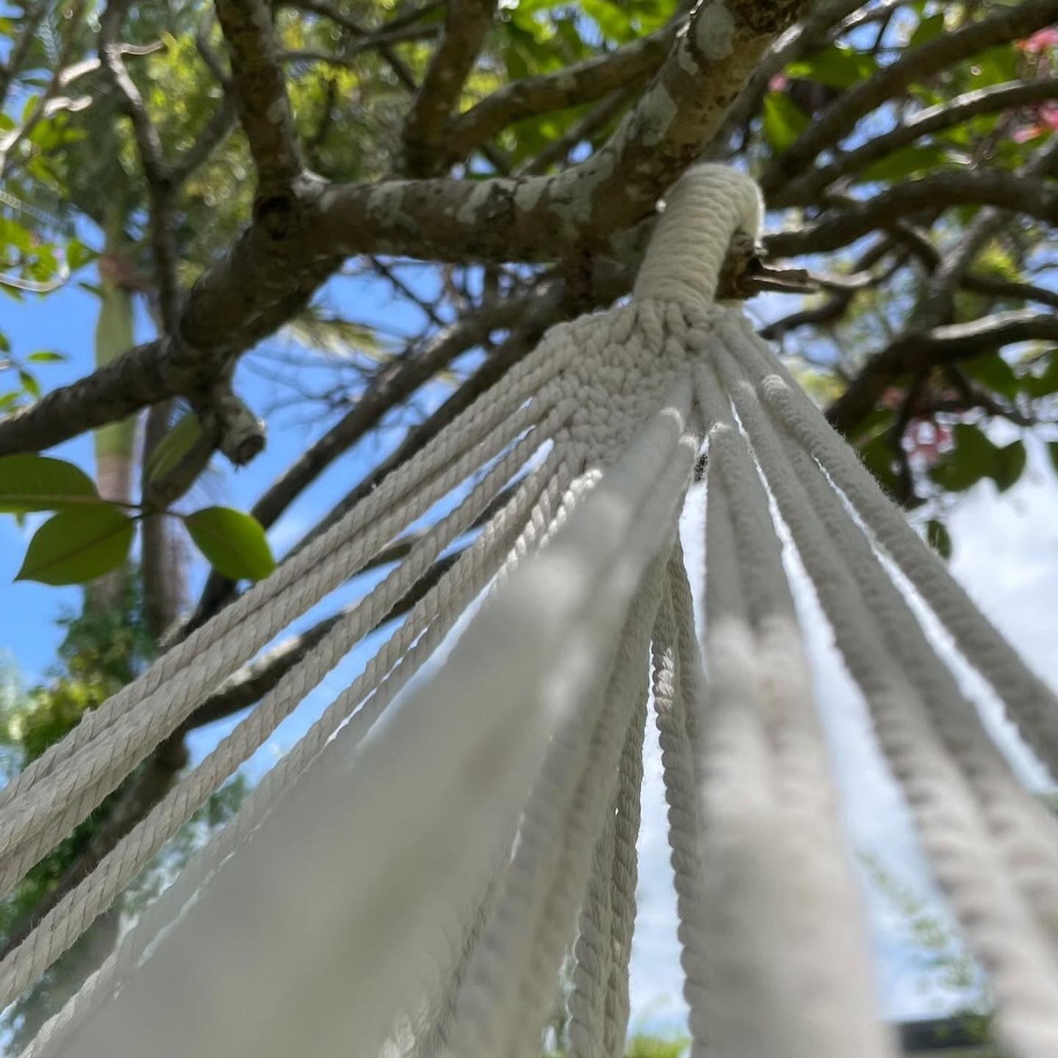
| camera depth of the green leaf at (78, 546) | 99.4 cm |
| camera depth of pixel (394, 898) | 55.4 cm |
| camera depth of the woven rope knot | 82.9 cm |
